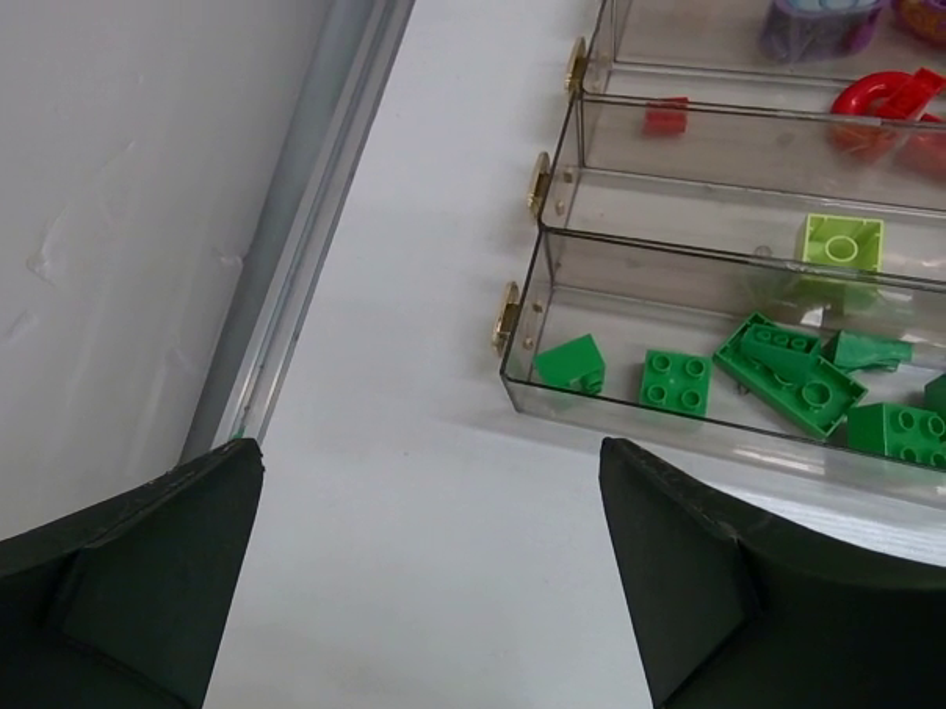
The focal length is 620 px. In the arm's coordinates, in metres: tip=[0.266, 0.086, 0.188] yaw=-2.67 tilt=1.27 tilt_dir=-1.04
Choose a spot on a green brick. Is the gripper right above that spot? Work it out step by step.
Green brick: pixel (675, 376)
Spot straight below the gripper: (511, 541)
Offset right in the image ≈ 0.088 m
Offset up in the image ≈ 0.074 m
Image right, in the arm's axes = (cos(yaw), sin(yaw)) = (cos(-2.67), sin(-2.67)) = (-0.891, -0.454)
Image up, in the arm's axes = (-sin(yaw), cos(yaw)) = (0.454, -0.891)
Move = offset right × image right + offset up × image up = 0.088 × (-0.891, -0.454) + 0.074 × (0.454, -0.891) = (-0.045, -0.106) m
Goal = tip + move = (0.266, 0.086) + (-0.045, -0.106) = (0.221, -0.020) m
Distance to move = √((-0.045)² + (-0.106)²) = 0.115 m
Lined up (within 0.02 m)? 0.115 ≥ 0.02, so no
